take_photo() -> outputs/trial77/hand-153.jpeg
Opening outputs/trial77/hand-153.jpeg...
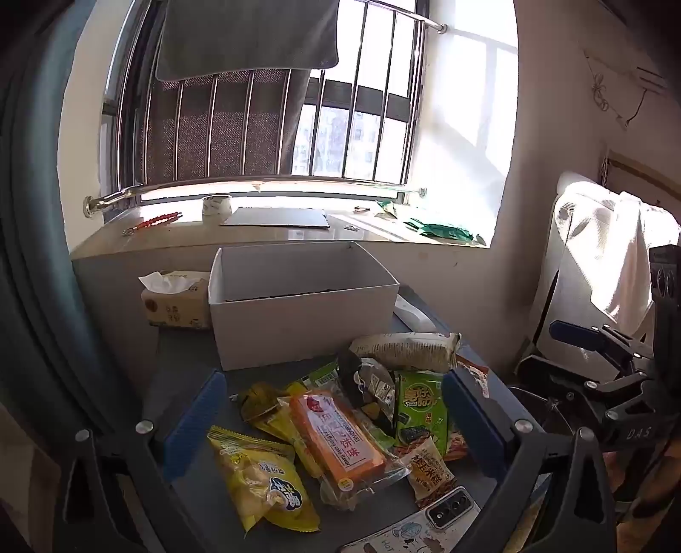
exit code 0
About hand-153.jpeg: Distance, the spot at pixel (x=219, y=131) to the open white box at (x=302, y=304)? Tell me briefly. About 777 millimetres apart.
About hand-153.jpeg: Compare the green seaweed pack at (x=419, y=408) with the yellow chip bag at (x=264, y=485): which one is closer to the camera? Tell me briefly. Should be the yellow chip bag.
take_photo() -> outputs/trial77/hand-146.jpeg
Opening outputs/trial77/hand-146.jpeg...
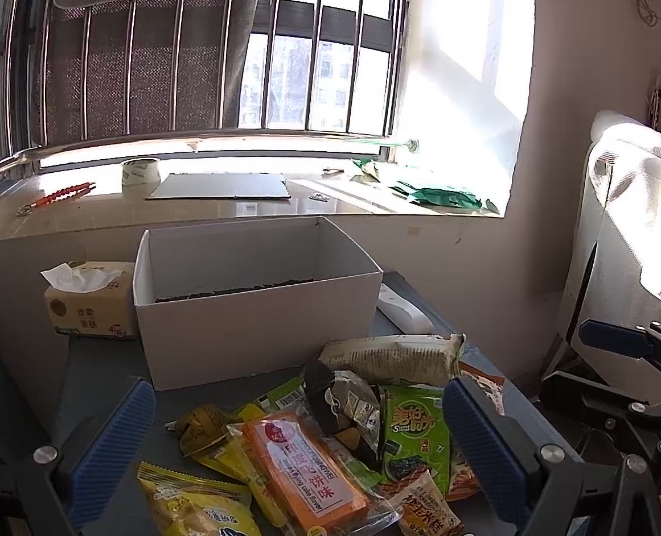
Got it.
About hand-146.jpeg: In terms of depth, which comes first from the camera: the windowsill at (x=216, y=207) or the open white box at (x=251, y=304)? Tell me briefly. I'd say the open white box.
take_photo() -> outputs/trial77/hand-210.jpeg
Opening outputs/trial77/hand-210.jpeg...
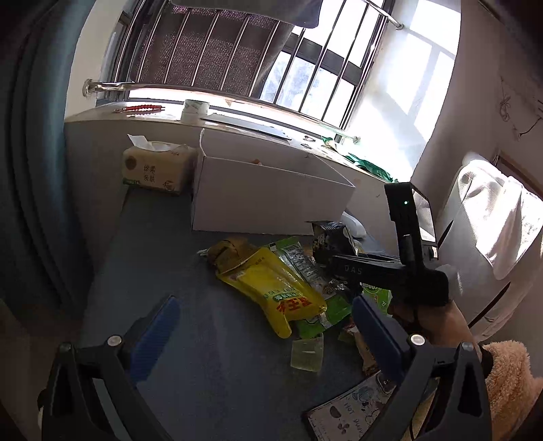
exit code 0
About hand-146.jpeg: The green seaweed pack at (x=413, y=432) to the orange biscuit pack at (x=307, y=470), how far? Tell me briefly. About 124 millimetres apart.
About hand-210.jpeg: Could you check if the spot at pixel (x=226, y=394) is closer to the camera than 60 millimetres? nope
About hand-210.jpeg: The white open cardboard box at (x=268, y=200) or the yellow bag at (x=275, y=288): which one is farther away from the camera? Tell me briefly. The white open cardboard box sits farther back.
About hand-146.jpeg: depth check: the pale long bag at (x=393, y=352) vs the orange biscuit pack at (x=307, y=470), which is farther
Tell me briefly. The pale long bag is deeper.
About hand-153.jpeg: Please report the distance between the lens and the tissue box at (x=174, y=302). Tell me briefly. Estimated at 390 millimetres.
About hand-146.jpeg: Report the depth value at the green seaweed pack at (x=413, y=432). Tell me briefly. I'd estimate 318 millimetres.
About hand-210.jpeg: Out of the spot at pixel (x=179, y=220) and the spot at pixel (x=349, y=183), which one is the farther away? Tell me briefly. Looks like the spot at pixel (x=349, y=183).
